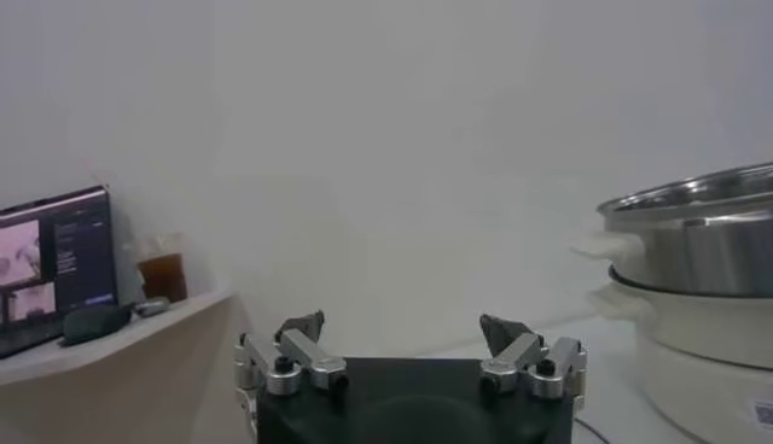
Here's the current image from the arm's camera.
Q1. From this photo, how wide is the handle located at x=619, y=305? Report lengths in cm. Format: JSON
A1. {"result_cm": 2.9}

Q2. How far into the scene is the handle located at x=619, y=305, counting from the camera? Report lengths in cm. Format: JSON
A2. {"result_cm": 38.3}

